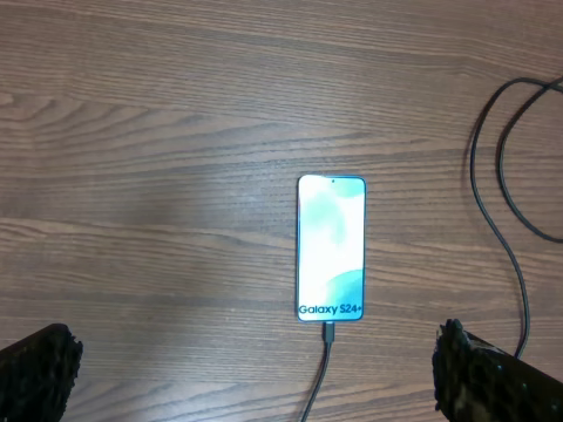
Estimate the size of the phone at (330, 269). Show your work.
Actual size ≈ 15.7 cm
Opposite edges: (330, 320), (332, 176)
Size in the image = √((332 − 330)² + (320 − 176)²) = 144 px
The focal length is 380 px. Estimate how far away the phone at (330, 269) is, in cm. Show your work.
Distance = focal length × actual size / size in the image = 380 × 15.7 / 144 = 41.4 cm
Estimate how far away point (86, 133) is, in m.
0.386
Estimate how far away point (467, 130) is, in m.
0.447
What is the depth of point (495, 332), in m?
0.454
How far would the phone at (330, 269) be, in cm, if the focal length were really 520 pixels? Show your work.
Distance = focal length × actual size / size in the image = 520 × 15.7 / 144 = 56.7 cm
